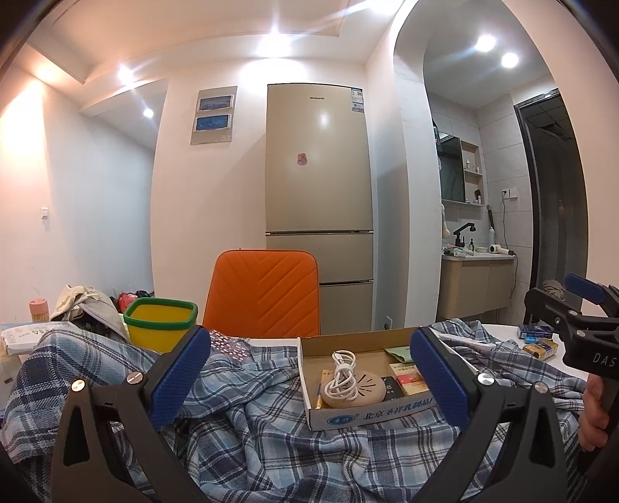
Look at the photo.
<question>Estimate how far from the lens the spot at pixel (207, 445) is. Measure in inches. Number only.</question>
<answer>6.7</answer>
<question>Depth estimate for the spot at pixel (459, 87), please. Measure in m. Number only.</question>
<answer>1.383</answer>
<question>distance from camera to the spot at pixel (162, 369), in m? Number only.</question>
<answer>0.070</answer>
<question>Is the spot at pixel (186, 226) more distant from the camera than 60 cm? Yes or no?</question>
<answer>yes</answer>
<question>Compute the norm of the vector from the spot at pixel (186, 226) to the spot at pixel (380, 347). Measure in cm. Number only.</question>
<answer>152.7</answer>
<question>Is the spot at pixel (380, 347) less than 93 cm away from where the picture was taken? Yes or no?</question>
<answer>yes</answer>
